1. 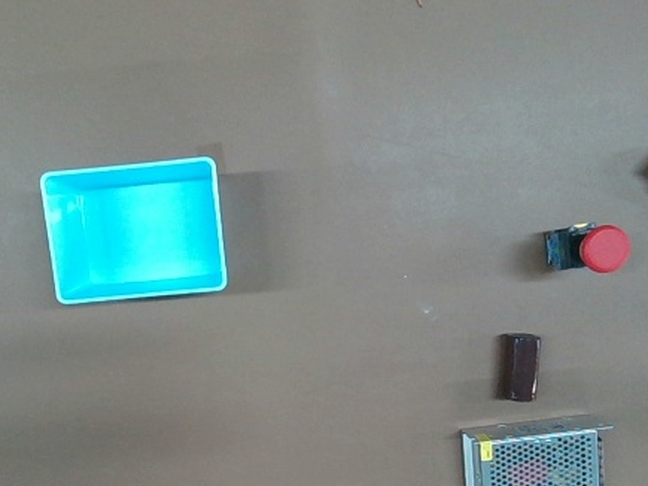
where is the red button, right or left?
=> Right
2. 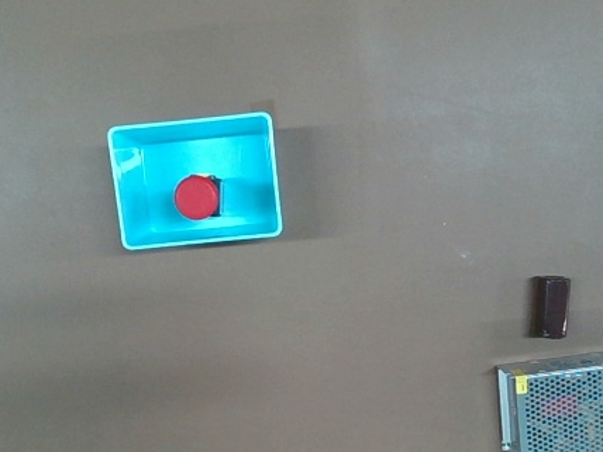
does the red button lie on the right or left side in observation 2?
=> Left
